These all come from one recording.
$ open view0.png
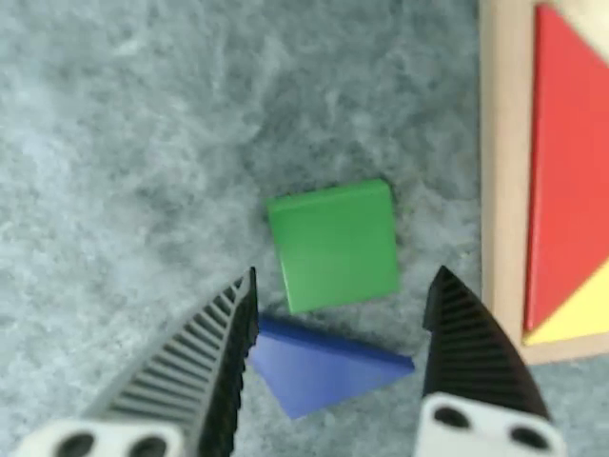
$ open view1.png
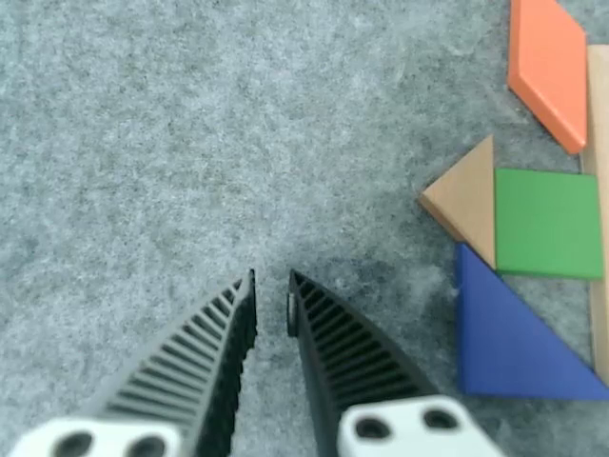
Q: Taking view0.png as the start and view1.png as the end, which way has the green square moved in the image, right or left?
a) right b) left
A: a)
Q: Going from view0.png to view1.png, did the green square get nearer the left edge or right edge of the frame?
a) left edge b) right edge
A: b)
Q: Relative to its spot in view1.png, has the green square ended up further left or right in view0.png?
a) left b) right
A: a)
